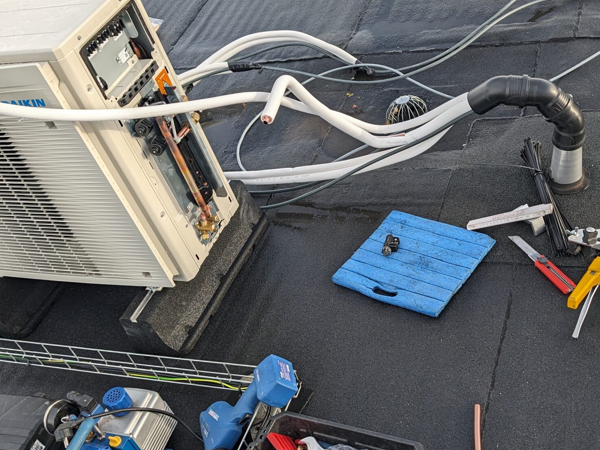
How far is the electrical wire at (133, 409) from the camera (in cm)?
170.2
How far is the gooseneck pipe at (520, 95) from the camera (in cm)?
212.5
